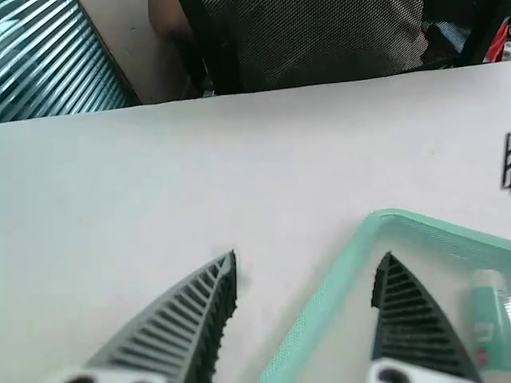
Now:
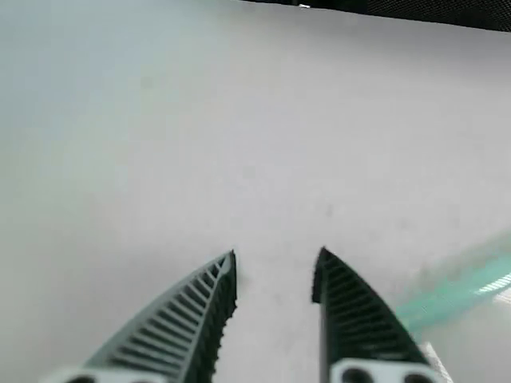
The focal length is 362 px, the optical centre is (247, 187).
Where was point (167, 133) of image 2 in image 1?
[86, 247]
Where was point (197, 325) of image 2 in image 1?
on the gripper
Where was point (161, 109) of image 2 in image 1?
[78, 226]
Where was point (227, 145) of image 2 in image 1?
[143, 241]
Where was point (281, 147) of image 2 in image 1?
[193, 227]
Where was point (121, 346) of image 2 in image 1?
on the gripper
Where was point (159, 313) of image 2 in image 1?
on the gripper
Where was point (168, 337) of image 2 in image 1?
on the gripper
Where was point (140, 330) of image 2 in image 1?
on the gripper
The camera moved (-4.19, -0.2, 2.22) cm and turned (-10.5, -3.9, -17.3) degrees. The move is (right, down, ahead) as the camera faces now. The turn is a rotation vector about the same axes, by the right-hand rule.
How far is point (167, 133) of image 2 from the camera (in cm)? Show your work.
Same point in image 1: (86, 247)
Lens distortion: small
Corrected for the turn = (86, 247) rotated by (10.5, 3.9, 17.3) degrees = (114, 135)
Parallax in x = 114 - 167 = -53 px
Pixels from centre = 114 - 247 = -133 px
Depth = (focal length * move right - pixels from centre * move ahead) / parallax = (362 * (-4.19) - (-133) * 2.22) / (-53) = (-1516.78 - (-295.26)) / (-53) = -1221.52 / (-53) = 23.0 cm
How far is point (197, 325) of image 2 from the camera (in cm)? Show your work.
Same point in image 1: it moves with the camera, so can't triangulate
Estimated depth: about 9.6 cm
